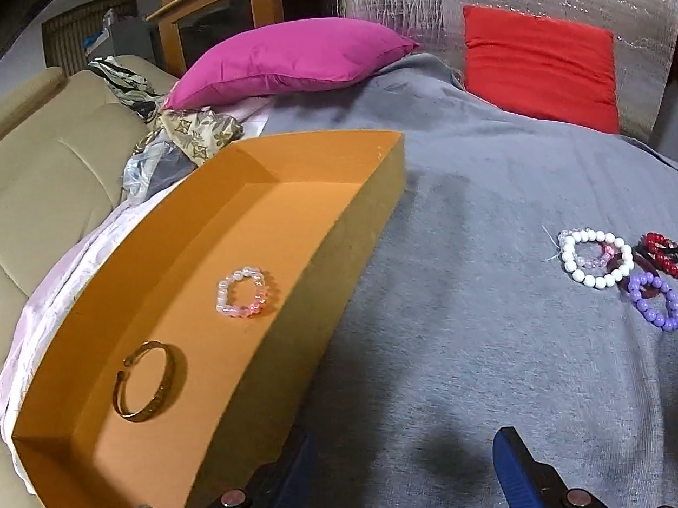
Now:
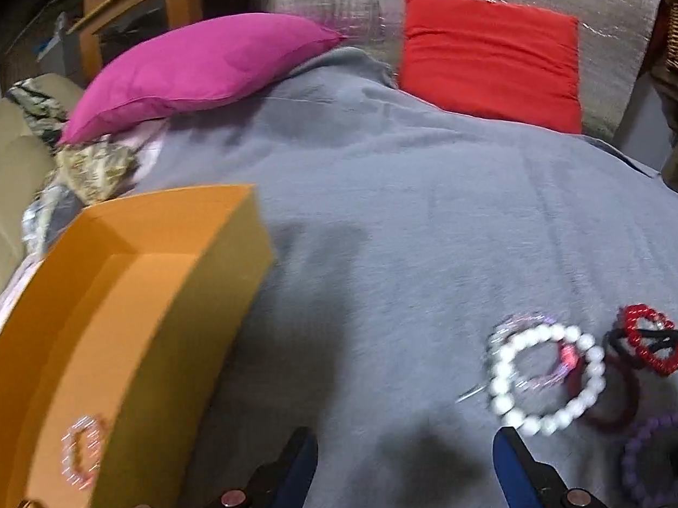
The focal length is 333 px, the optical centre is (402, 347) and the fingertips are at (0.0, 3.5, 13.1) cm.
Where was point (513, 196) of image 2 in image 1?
[565, 169]
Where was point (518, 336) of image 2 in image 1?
[575, 233]
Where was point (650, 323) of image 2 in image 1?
[665, 246]
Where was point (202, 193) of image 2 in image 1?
[356, 135]
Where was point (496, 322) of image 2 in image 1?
[560, 230]
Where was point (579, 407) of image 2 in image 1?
[619, 275]
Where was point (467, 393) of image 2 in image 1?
[548, 258]
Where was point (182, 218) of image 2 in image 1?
[334, 153]
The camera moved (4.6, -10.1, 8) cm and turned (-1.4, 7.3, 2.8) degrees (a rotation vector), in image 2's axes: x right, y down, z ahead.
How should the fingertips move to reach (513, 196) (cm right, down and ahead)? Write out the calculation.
Match in image 1: (565, 169)
Lens distortion: too large to triangulate
Depth by eye ~ 27.9 cm
Right of the camera ~ 10.5 cm
Down from the camera ~ -14.4 cm
From the fingertips = (right, down, depth) - fingertips = (10.5, -14.4, 27.9) - (0.0, 3.5, 13.1) = (10.5, -17.9, 14.8) cm
Would closing now pinch that exact spot? no
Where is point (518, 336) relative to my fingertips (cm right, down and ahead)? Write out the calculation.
Match in image 1: (575, 233)
Lens distortion: too large to triangulate
Depth by eye ~ 17.4 cm
Right of the camera ~ 6.3 cm
Down from the camera ~ -0.6 cm
From the fingertips = (right, down, depth) - fingertips = (6.3, -0.6, 17.4) - (0.0, 3.5, 13.1) = (6.3, -4.1, 4.3) cm
Would closing now pinch that exact spot? no
